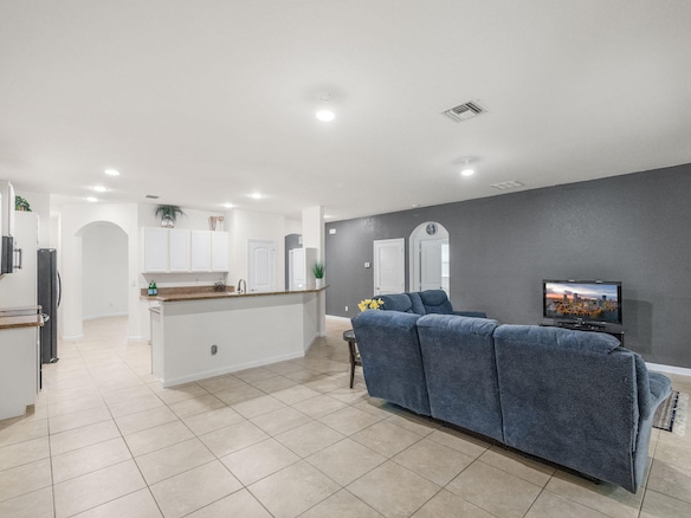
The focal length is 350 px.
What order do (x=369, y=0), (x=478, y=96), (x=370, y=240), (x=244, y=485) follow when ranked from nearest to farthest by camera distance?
(x=369, y=0) < (x=244, y=485) < (x=478, y=96) < (x=370, y=240)

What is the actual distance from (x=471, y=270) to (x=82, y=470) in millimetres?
6005

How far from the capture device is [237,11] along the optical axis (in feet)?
5.76

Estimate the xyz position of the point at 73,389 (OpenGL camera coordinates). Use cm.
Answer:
(-307, -148, -398)

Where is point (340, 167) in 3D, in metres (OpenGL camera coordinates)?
(-0.06, 1.16, -4.39)

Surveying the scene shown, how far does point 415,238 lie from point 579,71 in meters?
5.53

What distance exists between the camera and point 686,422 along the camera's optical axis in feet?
9.60

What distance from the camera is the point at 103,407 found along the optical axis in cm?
346

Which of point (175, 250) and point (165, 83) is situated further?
point (175, 250)

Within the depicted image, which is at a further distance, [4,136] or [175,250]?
[175,250]

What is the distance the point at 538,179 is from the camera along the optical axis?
5007 millimetres

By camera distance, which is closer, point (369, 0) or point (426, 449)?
point (369, 0)

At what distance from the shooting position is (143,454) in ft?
8.41

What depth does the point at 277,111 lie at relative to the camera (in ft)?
9.36

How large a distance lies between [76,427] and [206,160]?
2907 millimetres

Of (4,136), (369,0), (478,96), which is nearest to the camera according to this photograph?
(369,0)

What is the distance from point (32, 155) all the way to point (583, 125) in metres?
5.61

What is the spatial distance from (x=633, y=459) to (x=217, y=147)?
4144 millimetres

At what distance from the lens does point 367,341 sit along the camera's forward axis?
3.19 meters

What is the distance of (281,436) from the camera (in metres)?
2.77

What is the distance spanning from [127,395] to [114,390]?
27 cm

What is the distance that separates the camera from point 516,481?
213cm

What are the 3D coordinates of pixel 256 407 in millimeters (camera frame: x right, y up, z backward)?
(-864, -1447, -3363)
